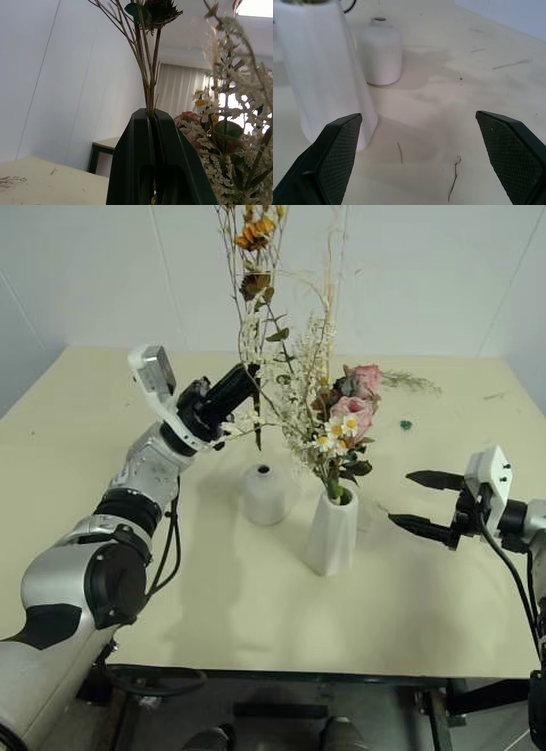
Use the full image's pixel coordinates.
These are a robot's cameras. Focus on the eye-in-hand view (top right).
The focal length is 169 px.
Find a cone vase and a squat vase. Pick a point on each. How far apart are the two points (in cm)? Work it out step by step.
Cone vase: pixel (328, 73), depth ≈ 12.4 cm
Squat vase: pixel (380, 51), depth ≈ 23.9 cm
Difference in the image plane ≈ 5.5 cm
Depth difference = 23.9 − 12.4 = 11.5 cm
Total distance = √(difference in the image plane² + depth difference²) = √(5.5² + 11.5²) = 12.7 cm
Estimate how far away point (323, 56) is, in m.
0.118
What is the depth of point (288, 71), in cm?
12.6
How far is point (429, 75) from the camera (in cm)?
32.3
